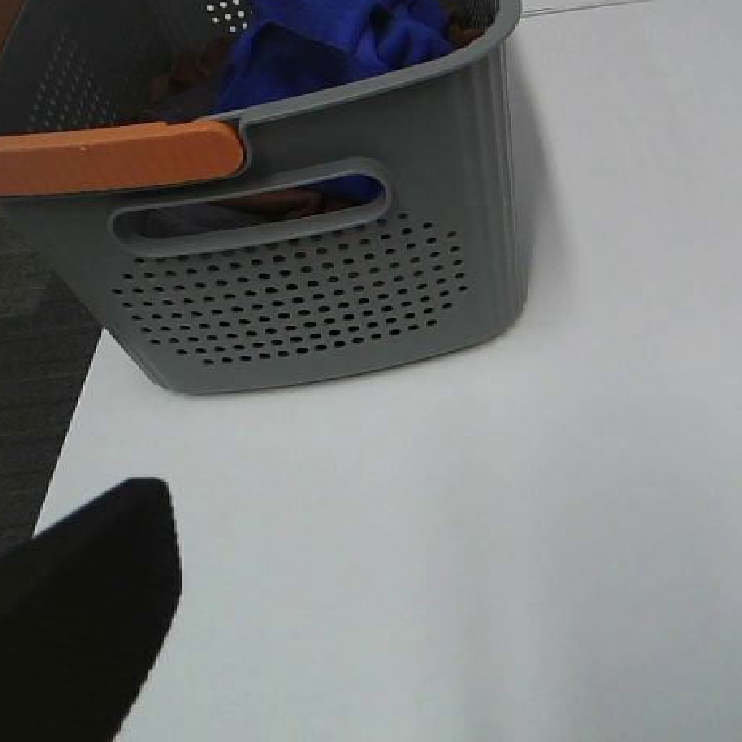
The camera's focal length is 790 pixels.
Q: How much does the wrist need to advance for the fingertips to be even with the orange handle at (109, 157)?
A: ~20.8 centimetres
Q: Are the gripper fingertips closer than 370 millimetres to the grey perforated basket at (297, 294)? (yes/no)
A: Yes
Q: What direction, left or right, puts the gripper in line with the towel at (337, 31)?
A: Left
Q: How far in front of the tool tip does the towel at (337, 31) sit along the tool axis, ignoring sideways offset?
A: ~42.6 centimetres
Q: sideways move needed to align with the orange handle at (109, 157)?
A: Left by 14.2 centimetres
